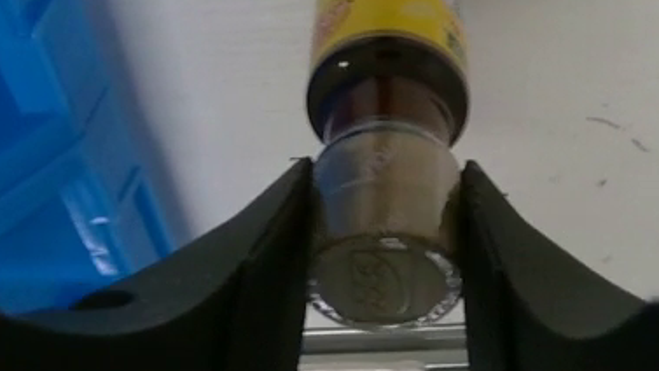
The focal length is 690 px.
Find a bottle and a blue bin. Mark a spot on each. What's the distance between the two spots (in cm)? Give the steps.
Bottle: at (388, 88), depth: about 14.3 cm
Blue bin: at (4, 186), depth: about 20.1 cm
Difference in the image plane: about 12.0 cm
Depth difference = 20.1 - 14.3 = 5.8 cm
Distance = sqrt(difference in the image plane^2 + depth difference^2) = sqrt(12.0^2 + 5.8^2) = 13.3 cm
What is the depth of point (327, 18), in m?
0.164
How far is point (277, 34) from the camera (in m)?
0.263
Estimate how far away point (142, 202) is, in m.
0.273
